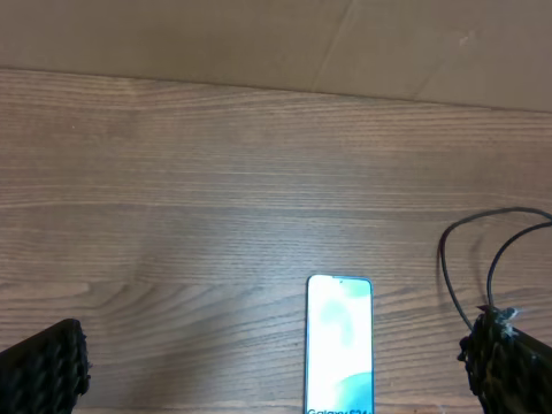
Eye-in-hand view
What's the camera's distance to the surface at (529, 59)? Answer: 0.452 meters
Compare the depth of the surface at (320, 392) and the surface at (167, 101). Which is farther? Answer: the surface at (167, 101)
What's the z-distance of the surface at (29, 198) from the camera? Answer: 0.406 meters
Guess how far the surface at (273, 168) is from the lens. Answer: 0.465 meters
